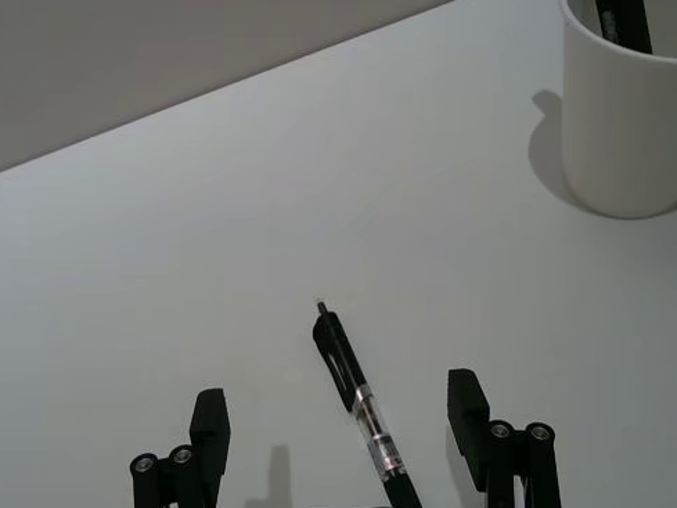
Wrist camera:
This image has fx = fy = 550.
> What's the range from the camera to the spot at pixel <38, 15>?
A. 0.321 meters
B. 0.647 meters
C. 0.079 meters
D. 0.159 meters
A
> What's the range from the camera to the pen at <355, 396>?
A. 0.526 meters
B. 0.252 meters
B
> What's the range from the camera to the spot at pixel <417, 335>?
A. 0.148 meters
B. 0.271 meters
B
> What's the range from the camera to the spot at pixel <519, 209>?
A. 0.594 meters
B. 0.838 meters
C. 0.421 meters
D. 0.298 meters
D
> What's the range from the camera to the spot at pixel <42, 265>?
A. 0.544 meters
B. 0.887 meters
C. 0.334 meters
C
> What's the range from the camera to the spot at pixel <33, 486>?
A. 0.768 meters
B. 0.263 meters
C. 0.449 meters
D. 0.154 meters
B
